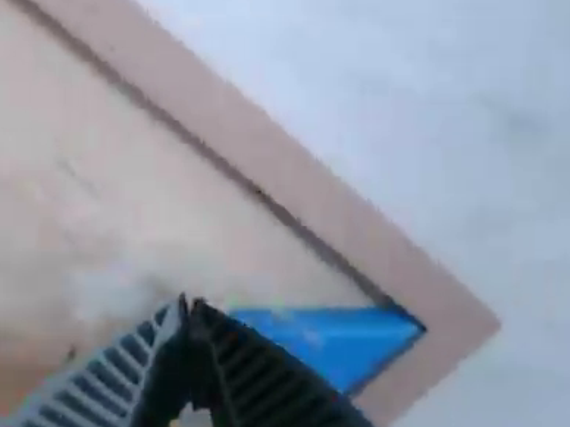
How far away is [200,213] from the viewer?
123mm

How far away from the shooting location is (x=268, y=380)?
10.3 cm

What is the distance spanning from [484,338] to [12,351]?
94 mm

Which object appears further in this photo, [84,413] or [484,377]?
[484,377]

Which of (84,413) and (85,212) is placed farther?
(85,212)

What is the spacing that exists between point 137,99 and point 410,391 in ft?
0.257

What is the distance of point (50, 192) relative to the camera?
120 mm

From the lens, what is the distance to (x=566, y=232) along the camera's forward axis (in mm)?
129

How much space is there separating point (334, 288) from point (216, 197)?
0.096 ft

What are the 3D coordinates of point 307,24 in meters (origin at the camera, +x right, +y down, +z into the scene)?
(0.004, -0.032, 0.114)

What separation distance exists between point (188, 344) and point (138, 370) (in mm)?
19

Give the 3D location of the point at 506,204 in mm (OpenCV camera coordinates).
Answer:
(40, -2, 127)

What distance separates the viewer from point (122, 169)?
0.393 feet

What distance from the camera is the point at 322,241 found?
12.6 cm

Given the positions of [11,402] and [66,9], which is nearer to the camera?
[66,9]

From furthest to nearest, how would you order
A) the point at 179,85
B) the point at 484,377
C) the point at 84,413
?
the point at 484,377 → the point at 179,85 → the point at 84,413

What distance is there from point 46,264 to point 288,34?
0.063 m

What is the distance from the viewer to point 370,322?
129 mm

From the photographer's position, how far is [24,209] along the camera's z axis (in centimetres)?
12.1

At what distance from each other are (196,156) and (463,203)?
0.164 ft

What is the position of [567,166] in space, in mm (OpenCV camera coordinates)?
(51, -9, 125)

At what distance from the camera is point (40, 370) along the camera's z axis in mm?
132

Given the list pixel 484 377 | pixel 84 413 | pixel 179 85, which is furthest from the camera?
pixel 484 377
